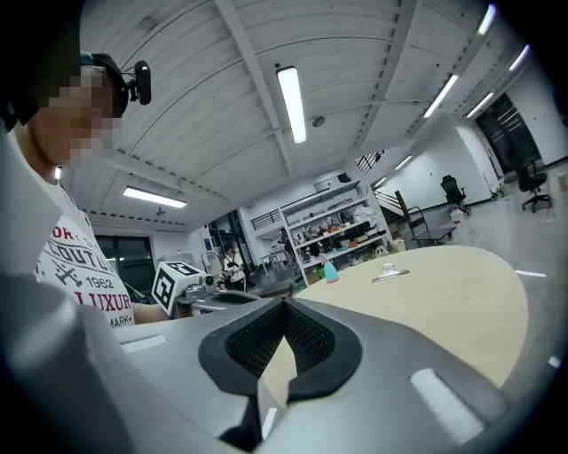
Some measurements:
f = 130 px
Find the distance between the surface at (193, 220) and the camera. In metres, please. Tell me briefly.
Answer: The depth of the surface at (193, 220) is 3.87 metres.
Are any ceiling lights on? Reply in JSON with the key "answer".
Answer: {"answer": "yes"}
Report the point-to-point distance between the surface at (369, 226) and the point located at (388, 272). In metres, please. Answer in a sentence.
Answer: The real-world distance between the surface at (369, 226) and the point located at (388, 272) is approximately 2.41 metres.
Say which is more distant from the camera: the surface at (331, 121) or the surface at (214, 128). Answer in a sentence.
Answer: Between the surface at (331, 121) and the surface at (214, 128), the object deeper in the scene is the surface at (331, 121).
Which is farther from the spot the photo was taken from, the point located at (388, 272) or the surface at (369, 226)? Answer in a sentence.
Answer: Of the point located at (388, 272) and the surface at (369, 226), the camera is farther from the surface at (369, 226).
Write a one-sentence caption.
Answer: A gripper points toward a light wooden table in a workshop, with a person in a printed white shirt standing at the left.
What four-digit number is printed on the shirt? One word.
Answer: 1962
